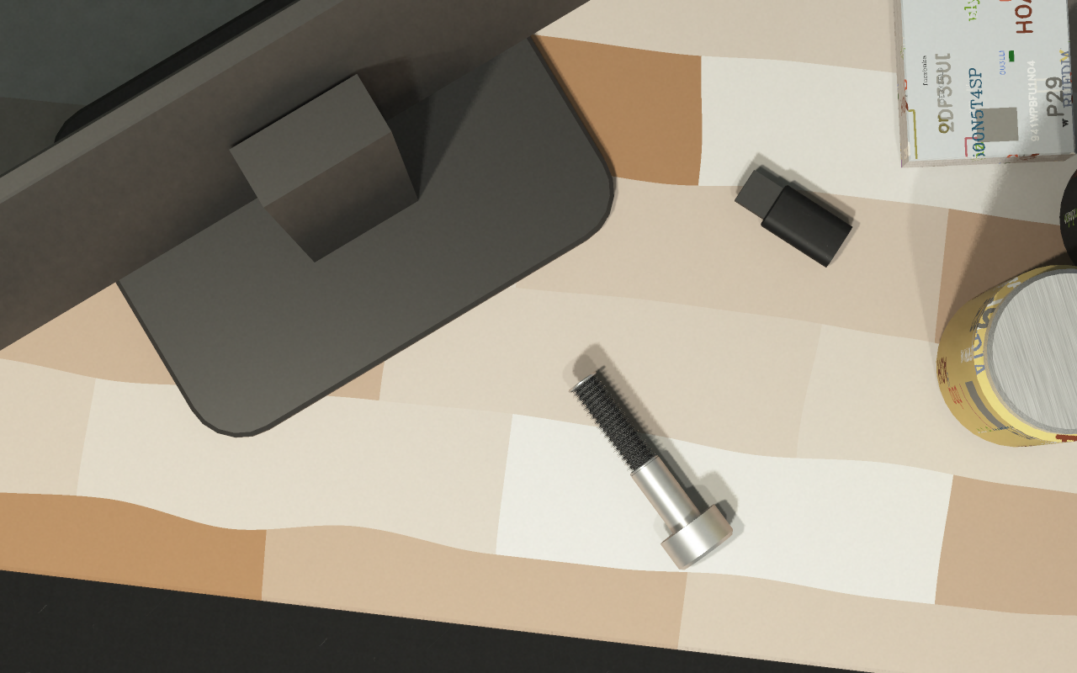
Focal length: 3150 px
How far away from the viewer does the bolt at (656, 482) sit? around 1.42 meters
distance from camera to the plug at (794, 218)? around 1.43 meters
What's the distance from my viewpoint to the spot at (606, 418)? around 1.42 meters
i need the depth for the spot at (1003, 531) around 1.44 meters
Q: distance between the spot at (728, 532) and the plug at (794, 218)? around 0.15 meters
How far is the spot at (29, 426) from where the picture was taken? around 1.44 meters
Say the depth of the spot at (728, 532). around 1.41 meters
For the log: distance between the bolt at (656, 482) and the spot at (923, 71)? around 0.22 meters
